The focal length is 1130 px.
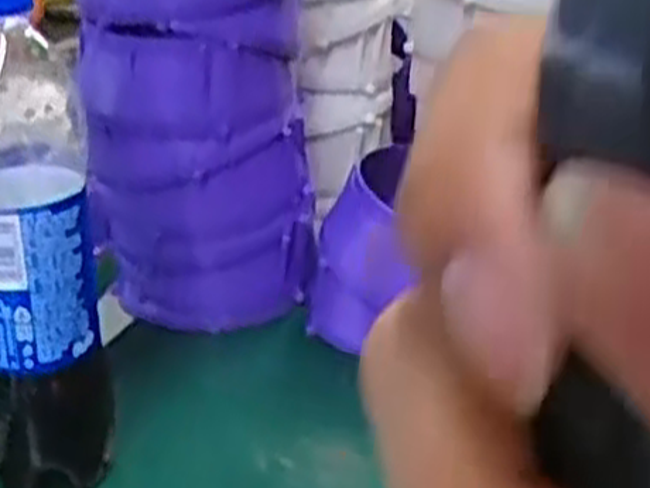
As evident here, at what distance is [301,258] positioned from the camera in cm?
63.4

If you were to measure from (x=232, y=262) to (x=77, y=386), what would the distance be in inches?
5.40

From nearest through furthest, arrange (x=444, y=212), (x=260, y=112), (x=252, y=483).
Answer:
1. (x=444, y=212)
2. (x=252, y=483)
3. (x=260, y=112)

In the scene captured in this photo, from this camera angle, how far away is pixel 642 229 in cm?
9.6

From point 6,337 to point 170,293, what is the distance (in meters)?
0.185

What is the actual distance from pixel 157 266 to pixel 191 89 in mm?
114

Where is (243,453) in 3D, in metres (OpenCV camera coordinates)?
(-0.037, 0.096, 0.520)

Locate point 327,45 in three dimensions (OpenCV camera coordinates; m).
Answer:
(0.001, -0.110, 0.626)

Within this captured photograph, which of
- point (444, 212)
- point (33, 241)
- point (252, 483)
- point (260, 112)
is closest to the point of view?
point (444, 212)

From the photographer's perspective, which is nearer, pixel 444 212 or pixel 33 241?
pixel 444 212

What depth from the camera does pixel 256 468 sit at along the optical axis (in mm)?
516

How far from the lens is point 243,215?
60.4cm

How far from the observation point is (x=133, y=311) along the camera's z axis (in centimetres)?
65.0

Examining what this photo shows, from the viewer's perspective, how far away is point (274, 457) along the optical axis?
20.44 inches

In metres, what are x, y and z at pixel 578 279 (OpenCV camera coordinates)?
(0.022, 0.003, 0.099)

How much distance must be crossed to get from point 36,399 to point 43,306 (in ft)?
0.214

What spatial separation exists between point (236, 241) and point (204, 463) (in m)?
0.142

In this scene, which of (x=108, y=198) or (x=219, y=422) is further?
(x=108, y=198)

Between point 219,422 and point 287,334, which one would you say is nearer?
point 219,422

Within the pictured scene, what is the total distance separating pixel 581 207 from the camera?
9.6cm

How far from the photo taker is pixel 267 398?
1.795 feet

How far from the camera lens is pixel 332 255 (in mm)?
592

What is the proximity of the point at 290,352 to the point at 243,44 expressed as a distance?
0.532 feet
